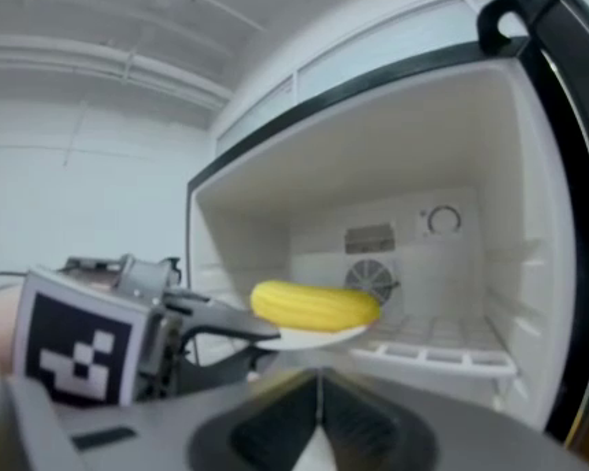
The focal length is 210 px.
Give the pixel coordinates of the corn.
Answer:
(314,307)

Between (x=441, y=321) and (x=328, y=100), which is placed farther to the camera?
(x=441, y=321)

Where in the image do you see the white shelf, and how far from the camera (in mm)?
(451,342), 136 mm

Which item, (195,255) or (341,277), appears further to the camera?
(341,277)

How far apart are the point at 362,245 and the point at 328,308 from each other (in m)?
0.167

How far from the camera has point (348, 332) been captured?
17.0 centimetres

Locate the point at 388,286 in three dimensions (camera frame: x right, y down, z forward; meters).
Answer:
(0.142, 0.075, 0.285)

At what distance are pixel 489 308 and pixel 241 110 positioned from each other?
204.9 cm

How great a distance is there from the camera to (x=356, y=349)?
153 mm

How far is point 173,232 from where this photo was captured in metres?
1.806

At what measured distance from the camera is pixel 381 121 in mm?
141

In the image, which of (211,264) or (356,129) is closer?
(356,129)

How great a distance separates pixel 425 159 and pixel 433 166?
20 mm

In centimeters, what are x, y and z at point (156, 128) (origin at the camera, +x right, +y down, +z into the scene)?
(-140.7, -113.1, 188.1)

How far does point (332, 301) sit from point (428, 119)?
17.8 cm

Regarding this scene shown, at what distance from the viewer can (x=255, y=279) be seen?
34.8cm

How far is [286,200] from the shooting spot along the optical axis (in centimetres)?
31.7

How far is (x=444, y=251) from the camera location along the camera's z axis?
9.47 inches

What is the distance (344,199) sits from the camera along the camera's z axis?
0.318 m
